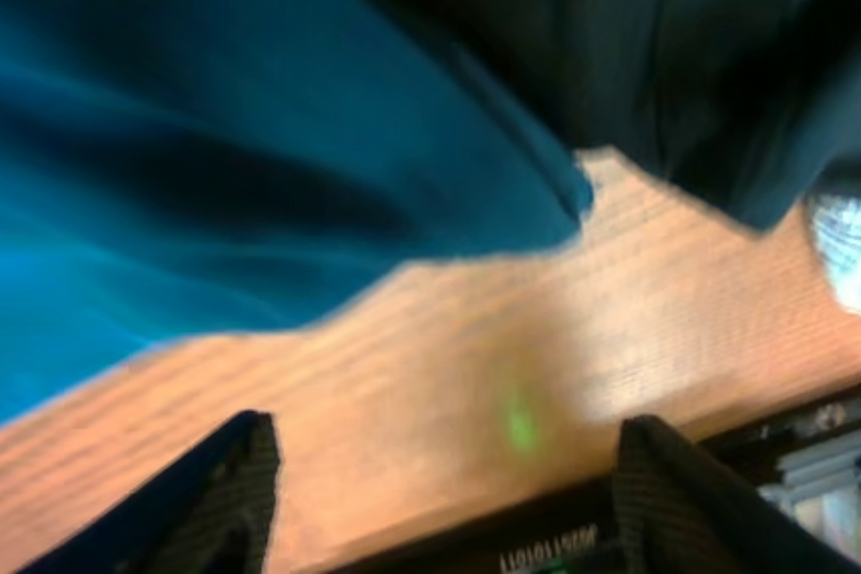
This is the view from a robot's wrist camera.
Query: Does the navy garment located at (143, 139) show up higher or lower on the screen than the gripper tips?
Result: higher
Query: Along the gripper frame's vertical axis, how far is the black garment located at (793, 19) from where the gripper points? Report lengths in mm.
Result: 54mm up
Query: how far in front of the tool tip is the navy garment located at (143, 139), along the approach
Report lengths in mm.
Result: 51mm
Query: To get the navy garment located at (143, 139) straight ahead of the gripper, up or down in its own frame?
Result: up
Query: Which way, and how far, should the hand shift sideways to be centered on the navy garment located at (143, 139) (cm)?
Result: 6.0cm to the left
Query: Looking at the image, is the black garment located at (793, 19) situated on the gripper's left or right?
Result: right
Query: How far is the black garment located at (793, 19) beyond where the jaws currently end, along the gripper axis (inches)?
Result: 1.9in
